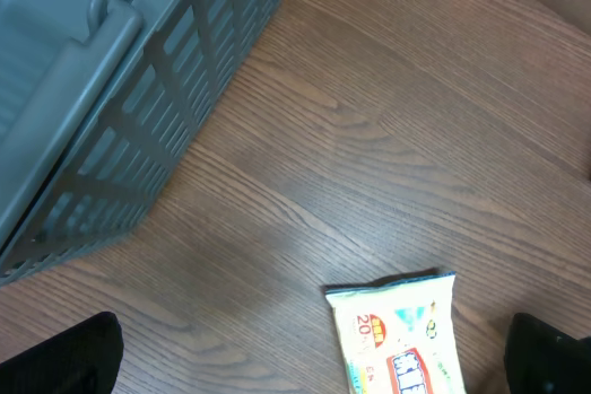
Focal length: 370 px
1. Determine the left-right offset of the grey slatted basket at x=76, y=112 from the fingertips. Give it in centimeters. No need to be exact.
Left 8 cm.
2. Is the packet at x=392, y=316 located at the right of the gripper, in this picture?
Yes.
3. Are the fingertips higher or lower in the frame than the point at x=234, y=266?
Lower.
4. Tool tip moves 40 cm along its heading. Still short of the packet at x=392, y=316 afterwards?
No.
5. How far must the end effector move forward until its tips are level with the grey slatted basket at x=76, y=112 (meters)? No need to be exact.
Around 0.06 m.
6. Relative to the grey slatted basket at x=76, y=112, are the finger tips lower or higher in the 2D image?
Lower.
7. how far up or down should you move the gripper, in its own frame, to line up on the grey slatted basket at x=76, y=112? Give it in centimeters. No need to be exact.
Up 4 cm.
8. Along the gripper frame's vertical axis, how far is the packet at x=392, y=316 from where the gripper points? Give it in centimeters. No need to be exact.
Down 21 cm.
